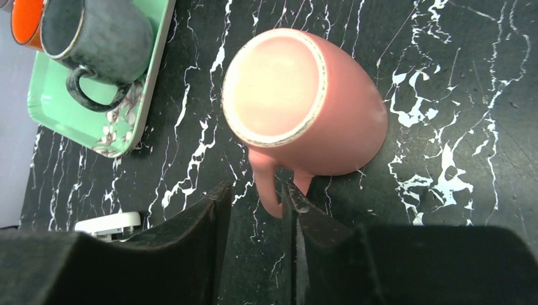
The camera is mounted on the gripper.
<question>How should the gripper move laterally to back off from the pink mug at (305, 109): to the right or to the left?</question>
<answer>Left.</answer>
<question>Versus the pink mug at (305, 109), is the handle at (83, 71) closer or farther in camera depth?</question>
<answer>Farther.</answer>
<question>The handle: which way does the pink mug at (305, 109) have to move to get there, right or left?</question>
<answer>Left.</answer>
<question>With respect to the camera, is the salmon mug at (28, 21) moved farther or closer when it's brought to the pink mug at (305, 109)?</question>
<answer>Closer.</answer>
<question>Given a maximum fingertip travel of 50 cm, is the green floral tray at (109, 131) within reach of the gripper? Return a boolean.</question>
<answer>True</answer>
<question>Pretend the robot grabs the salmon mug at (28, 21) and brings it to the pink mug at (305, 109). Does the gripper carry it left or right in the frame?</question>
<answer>Right.</answer>
